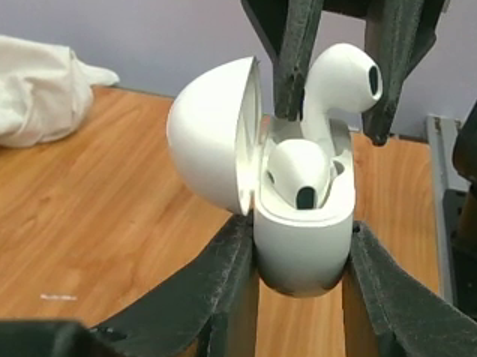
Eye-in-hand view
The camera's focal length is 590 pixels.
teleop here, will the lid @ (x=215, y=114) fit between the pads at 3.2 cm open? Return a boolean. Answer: True
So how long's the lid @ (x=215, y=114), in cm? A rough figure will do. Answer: Around 3 cm.
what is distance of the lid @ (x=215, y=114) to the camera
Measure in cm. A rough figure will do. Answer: Around 11 cm.
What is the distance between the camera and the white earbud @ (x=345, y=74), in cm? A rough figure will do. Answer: Around 12 cm.
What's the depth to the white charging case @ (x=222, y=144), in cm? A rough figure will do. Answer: Around 11 cm.
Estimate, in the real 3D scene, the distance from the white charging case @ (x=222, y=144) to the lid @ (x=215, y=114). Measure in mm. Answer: Around 7 mm.
